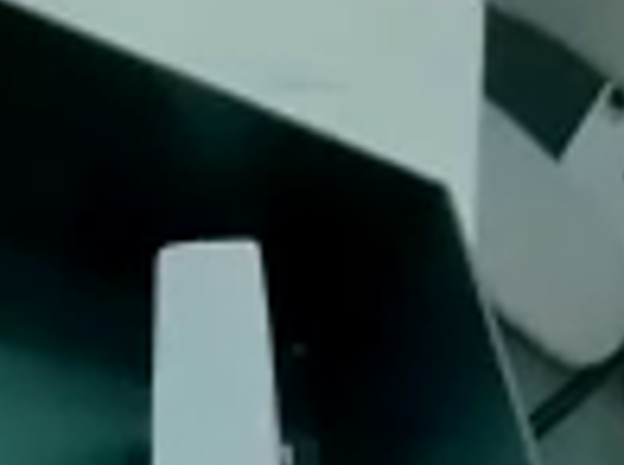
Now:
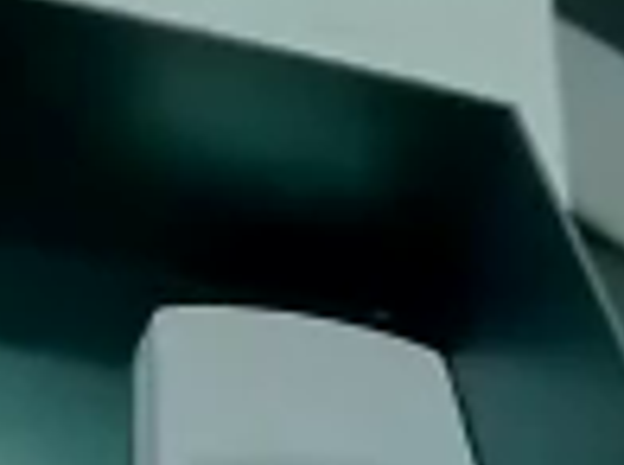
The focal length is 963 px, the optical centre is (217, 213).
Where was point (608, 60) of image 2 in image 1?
[518, 141]
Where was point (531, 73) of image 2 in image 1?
[459, 150]
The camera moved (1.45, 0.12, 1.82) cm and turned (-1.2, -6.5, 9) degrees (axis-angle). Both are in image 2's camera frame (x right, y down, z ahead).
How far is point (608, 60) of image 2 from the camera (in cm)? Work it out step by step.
Same point in image 1: (518, 141)
Lens distortion: too large to triangulate
Estimated depth ~ 119.3 cm
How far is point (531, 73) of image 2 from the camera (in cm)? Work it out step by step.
Same point in image 1: (459, 150)
Lens distortion: too large to triangulate
Estimated depth ~ 33.2 cm
